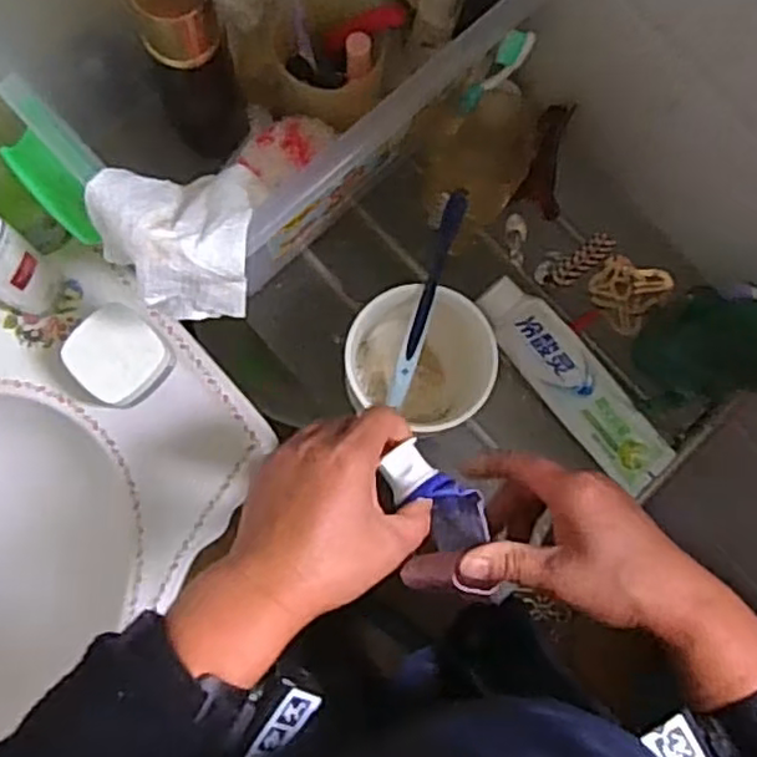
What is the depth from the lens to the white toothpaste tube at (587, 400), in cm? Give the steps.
Edges: (492, 284), (655, 479)
True span parallel to the image plane ≈ 19.5 cm
Span in the image = √((655 − 492)² + (479 − 284)²) = 254 px
Focal length ≈ 780 px
Distance from the camera = focal length × true span / span in the image = 780 × 19.5 / 254 = 59.9 cm
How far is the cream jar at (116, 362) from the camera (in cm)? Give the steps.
Edges: (81, 320), (152, 392)
True span parallel to the image plane ≈ 7.4 cm
Span in the image = √((152 − 81)² + (392 − 320)²) = 101 px
Distance from the camera = focal length × true span / span in the image = 780 × 7.4 / 101 = 57.1 cm
